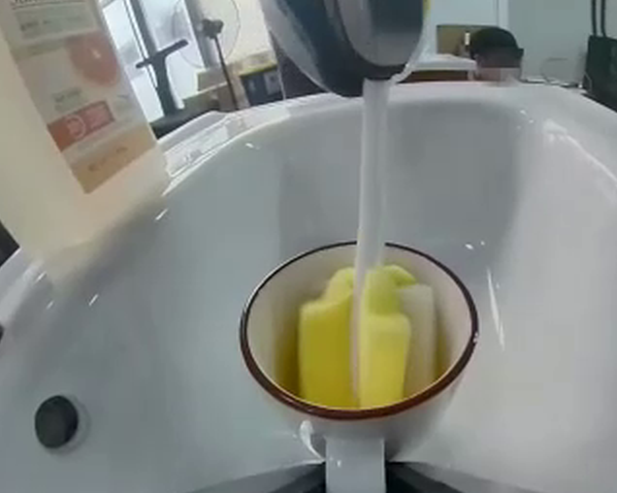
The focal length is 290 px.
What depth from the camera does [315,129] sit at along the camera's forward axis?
0.858 ft

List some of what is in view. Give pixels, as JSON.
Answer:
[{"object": "cup", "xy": [396, 427]}, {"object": "big soap bottle", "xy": [28, 35]}]

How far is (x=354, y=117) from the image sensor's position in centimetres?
25.6

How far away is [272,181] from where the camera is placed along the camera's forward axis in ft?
0.822

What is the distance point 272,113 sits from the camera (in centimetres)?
29.2

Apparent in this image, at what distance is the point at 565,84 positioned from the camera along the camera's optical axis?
2385mm

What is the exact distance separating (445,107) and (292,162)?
0.139 meters

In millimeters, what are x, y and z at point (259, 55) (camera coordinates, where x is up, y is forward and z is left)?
(2257, 3355, 623)

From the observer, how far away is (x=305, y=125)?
261 mm

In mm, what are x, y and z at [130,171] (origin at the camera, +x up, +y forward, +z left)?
(45, 162, 100)

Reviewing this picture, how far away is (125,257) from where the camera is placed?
0.140 meters

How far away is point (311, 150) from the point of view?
264 mm
